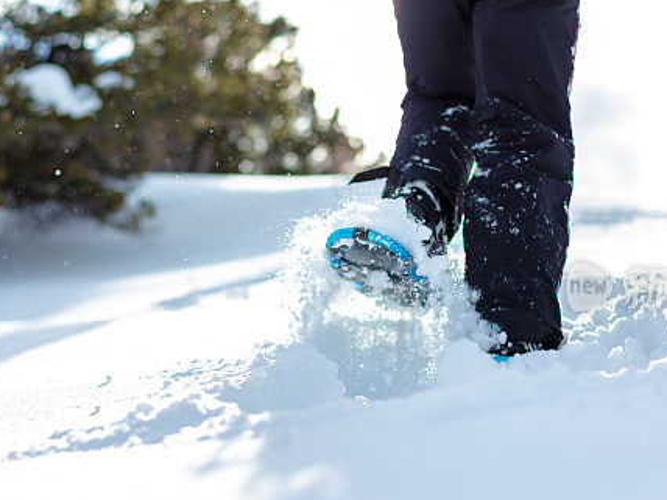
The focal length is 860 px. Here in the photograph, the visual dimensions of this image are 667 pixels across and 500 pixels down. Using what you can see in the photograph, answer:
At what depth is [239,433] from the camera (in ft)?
3.15

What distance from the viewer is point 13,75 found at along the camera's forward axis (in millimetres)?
6259

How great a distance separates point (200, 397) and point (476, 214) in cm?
64

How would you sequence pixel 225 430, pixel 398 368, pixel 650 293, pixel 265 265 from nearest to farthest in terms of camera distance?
pixel 225 430
pixel 398 368
pixel 650 293
pixel 265 265

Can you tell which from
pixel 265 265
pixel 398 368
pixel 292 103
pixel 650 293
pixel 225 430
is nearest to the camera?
pixel 225 430

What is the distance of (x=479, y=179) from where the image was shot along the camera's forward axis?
5.20ft

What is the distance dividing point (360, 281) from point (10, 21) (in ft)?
19.2

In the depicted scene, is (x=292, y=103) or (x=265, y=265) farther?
(x=292, y=103)

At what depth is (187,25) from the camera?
22.2ft

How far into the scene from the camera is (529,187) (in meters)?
1.54

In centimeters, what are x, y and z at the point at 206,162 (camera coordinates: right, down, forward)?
(-226, -155, 1527)

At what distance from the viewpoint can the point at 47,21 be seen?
644cm

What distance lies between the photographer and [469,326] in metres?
1.48

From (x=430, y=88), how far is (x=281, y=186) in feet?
18.3

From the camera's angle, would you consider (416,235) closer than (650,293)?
Yes

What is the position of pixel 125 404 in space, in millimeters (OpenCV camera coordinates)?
(-306, 227, 1244)

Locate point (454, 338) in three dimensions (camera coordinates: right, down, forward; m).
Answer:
(0.21, 0.15, 1.47)

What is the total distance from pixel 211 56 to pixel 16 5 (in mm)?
1516

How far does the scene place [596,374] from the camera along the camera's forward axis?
1.08 metres

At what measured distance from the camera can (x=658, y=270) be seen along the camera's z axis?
2.20m

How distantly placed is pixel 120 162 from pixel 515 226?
5.40 metres

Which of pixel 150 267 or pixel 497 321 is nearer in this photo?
pixel 497 321

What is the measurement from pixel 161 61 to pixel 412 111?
16.5ft
